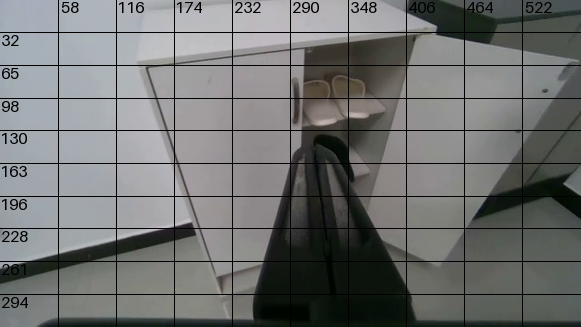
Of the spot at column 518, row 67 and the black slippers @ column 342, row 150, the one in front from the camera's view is the spot at column 518, row 67.
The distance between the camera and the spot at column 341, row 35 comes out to 438 millimeters.
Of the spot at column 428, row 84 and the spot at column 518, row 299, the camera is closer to the spot at column 428, row 84.
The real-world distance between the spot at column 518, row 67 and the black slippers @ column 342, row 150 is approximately 440 millimeters.
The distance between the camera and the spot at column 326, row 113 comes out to 611 millimeters.
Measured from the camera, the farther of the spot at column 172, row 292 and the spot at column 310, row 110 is the spot at column 172, row 292.
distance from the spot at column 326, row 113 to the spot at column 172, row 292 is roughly 706 millimeters
